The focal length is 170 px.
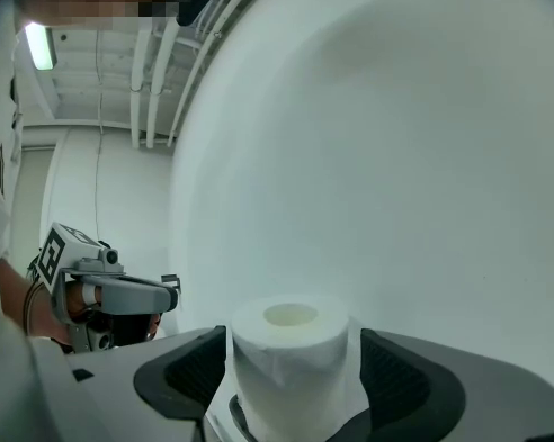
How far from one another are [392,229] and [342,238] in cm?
4.5

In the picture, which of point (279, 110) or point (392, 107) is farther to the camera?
point (279, 110)

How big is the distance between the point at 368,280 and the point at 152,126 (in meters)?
2.115

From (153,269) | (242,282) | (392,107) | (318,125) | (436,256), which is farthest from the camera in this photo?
(153,269)

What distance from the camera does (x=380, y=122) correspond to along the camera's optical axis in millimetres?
127

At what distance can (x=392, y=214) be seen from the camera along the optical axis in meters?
0.116

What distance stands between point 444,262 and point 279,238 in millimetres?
172

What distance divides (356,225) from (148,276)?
79.85 inches

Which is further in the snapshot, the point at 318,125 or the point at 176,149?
the point at 176,149

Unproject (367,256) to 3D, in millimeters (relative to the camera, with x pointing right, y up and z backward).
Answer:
(75, -28, -127)

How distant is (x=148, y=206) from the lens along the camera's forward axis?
1.668 m

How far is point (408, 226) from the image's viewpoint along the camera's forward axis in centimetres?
10.5

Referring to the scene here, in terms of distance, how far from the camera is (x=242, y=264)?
0.946 feet

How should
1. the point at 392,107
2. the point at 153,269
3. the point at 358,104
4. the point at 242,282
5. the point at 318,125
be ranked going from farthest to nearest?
the point at 153,269 → the point at 242,282 → the point at 318,125 → the point at 358,104 → the point at 392,107

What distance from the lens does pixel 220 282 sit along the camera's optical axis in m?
0.369

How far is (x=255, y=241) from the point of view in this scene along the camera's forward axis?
10.30 inches

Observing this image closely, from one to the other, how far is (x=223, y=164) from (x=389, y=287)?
40.8cm

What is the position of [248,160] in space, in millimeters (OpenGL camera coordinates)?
(-52, 110, -303)

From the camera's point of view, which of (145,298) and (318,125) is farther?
(318,125)

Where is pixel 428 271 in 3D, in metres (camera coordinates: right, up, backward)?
(0.105, -0.032, -0.090)

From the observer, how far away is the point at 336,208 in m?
0.156

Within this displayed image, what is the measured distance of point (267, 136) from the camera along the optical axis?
0.261 m

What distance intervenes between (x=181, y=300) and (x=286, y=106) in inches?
42.77
